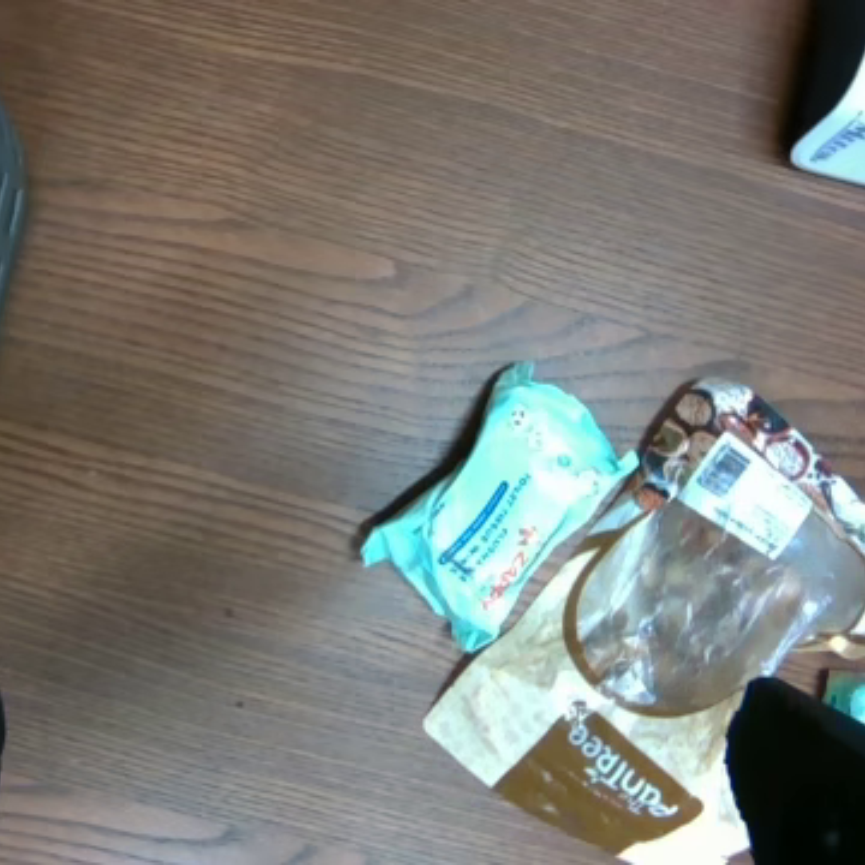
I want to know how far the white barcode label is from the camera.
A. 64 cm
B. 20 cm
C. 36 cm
C
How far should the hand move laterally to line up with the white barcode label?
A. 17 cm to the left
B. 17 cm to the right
B
